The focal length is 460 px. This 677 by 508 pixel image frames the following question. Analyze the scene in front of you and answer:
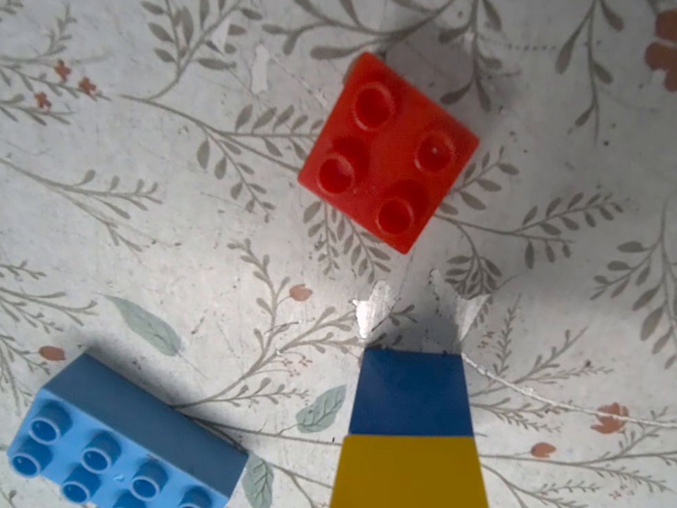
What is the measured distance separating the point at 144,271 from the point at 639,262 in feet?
0.487

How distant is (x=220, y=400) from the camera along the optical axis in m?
0.163

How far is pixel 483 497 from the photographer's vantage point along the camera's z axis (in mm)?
84

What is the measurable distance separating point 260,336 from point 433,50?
93 mm

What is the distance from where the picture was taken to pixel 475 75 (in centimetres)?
11.8

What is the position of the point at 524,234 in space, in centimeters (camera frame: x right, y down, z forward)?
(5.4, -0.5, 12.7)

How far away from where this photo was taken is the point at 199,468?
15.4cm

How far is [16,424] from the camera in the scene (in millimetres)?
179

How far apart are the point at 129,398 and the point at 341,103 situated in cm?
11.5

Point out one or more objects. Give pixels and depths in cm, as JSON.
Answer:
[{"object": "blue brick", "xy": [410, 392], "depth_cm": 12.3}, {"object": "yellow brick", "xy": [407, 503], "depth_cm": 8.5}, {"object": "light-blue oblong brick", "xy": [124, 454], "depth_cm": 15.1}, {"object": "red square brick", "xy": [388, 150], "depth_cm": 11.0}]

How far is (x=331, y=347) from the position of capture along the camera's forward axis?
14.9cm

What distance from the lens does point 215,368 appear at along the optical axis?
6.26 inches

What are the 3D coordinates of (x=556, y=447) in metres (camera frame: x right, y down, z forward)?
(0.076, 0.063, 0.146)

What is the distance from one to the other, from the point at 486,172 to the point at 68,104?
112 millimetres

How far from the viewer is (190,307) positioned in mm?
153

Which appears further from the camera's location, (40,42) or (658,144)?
(40,42)

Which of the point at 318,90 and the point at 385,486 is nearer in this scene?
the point at 385,486

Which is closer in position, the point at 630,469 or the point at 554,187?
the point at 554,187
